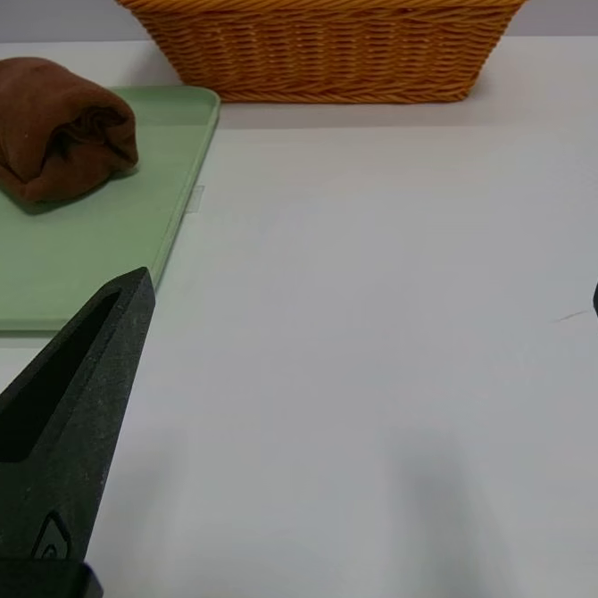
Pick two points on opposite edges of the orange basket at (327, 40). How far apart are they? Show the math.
Real span ≈ 24.0 cm
Opposite edges: (156, 45), (496, 45)
Span in pixels = 496 - 156 = 340 px
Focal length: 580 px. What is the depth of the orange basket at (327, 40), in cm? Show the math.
Depth = focal length · real span / span in pixels = 580 · 24.0 / 340 = 40.9 cm
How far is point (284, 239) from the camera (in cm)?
31.4
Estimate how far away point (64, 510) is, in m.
0.077
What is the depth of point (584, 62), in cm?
50.7
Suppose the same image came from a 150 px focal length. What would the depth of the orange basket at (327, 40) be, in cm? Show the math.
Depth = focal length · real span / span in pixels = 150 · 24.0 / 340 = 10.6 cm
